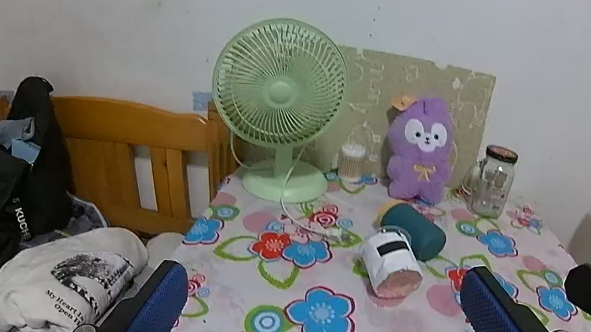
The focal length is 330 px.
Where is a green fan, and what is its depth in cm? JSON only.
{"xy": [278, 86], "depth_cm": 47.8}
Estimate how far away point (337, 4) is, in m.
0.62
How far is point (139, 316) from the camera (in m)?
0.07
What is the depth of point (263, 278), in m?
0.41
